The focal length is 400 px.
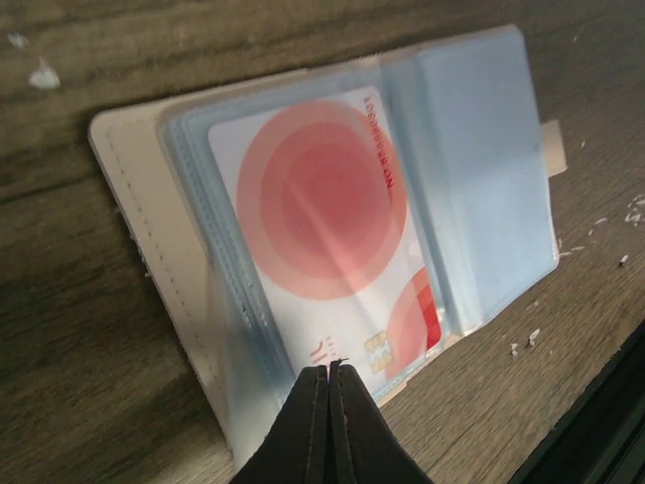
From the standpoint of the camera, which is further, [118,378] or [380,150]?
[380,150]

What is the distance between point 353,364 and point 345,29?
0.331 ft

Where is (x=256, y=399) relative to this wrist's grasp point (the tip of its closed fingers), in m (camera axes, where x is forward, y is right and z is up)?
(0.009, -0.019, -0.006)

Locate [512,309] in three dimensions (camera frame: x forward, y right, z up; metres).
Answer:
(0.171, 0.081, -0.028)

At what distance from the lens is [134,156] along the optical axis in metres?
0.09

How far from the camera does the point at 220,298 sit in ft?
0.32

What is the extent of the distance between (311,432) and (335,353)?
5.2 centimetres

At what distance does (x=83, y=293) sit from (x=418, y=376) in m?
0.11

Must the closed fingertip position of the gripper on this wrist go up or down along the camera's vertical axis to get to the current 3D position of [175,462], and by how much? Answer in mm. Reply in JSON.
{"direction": "down", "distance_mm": 21}

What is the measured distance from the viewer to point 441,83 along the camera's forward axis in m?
0.13

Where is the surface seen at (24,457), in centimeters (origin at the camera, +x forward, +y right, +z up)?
(8.4, -6.5, -4.5)

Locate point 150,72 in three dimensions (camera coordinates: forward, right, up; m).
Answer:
(0.093, -0.042, 0.041)

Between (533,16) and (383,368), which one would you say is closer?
(383,368)

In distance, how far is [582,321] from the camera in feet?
0.66

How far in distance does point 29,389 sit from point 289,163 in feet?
0.25

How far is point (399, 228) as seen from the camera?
123 mm

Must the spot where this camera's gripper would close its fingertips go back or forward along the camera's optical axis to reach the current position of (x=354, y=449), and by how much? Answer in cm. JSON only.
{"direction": "back", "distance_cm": 3.8}

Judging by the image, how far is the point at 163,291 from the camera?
9.3 cm

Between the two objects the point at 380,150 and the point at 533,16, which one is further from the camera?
the point at 533,16

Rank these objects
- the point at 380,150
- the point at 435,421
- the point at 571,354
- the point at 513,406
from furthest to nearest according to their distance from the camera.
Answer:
the point at 571,354 → the point at 513,406 → the point at 435,421 → the point at 380,150

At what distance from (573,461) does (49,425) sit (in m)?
0.24

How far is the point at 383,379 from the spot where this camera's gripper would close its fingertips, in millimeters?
34

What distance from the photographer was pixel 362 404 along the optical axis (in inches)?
2.77

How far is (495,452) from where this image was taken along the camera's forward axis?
170 mm

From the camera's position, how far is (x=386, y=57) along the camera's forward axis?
123mm

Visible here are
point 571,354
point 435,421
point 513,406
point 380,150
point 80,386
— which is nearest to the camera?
point 80,386

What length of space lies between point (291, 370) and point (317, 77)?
8.1 cm
